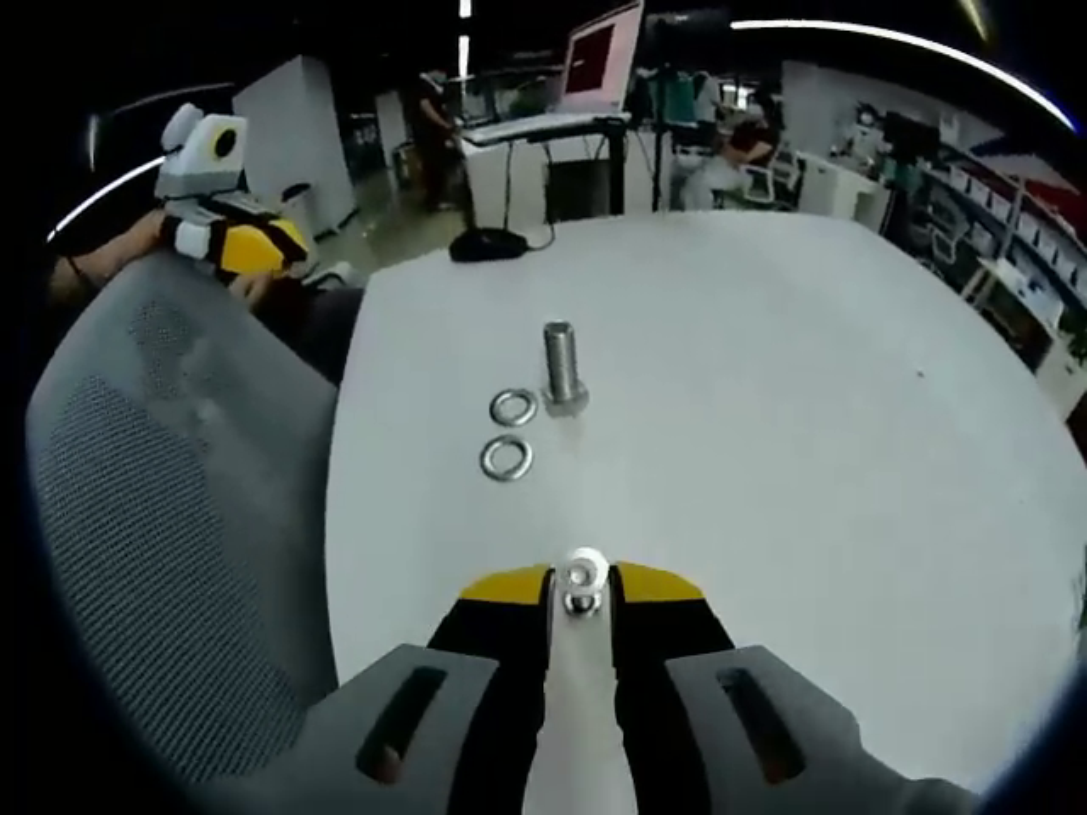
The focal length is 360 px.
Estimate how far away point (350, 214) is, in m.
3.38
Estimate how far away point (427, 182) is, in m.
2.98
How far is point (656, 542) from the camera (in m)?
0.19
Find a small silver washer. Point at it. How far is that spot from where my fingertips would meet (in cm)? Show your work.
Where the fingertips would meet: pixel (598, 552), depth ≈ 12.8 cm
Small silver washer: pixel (500, 442), depth ≈ 24.4 cm
Ahead = object depth - fingertip depth = 24.4 - 12.8 = 11.6 cm
Right of the fingertips ≈ -5.8 cm
Down from the fingertips ≈ -3.0 cm
Total distance = sqrt(ahead^2 + right^2 + down^2) = sqrt(11.6^2 + (-5.8)^2 + (-3.0)^2) = 13.3 cm
